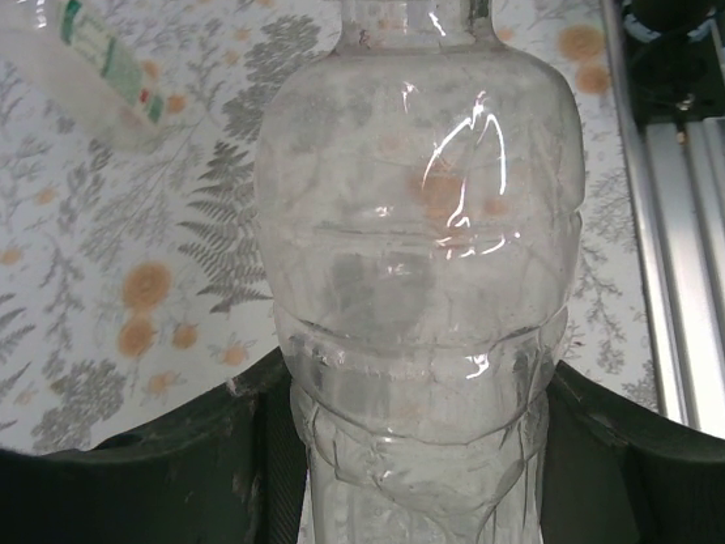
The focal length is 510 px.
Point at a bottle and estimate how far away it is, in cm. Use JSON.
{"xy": [62, 46], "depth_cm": 34.2}
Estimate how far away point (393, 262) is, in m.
0.07
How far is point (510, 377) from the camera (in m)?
0.09
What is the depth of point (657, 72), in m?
0.40
